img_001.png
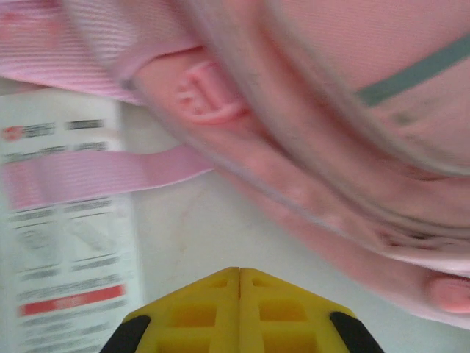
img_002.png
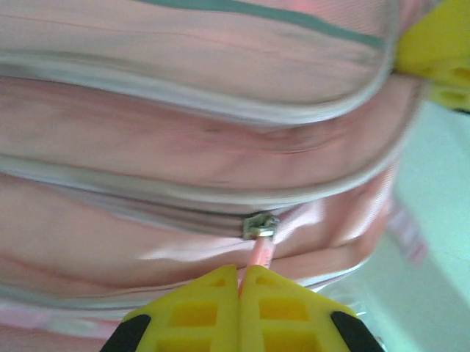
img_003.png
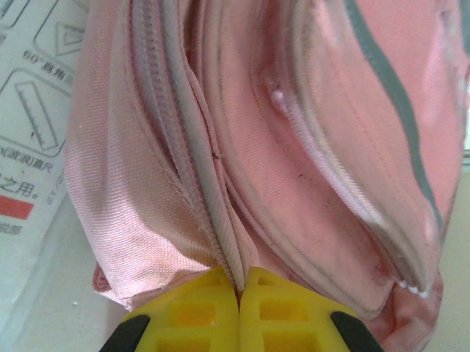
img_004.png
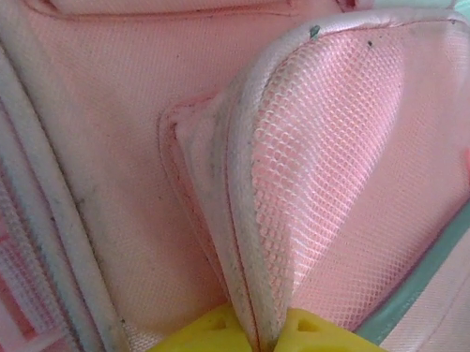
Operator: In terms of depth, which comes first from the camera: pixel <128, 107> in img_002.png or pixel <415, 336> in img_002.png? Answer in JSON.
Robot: {"answer": "pixel <128, 107> in img_002.png"}
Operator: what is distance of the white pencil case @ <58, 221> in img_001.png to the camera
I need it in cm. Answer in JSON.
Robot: {"answer_cm": 16.0}
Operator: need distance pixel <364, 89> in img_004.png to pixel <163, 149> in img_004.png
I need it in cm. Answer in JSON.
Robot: {"answer_cm": 6.0}
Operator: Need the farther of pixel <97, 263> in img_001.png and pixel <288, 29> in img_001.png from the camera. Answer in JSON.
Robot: {"answer": "pixel <97, 263> in img_001.png"}
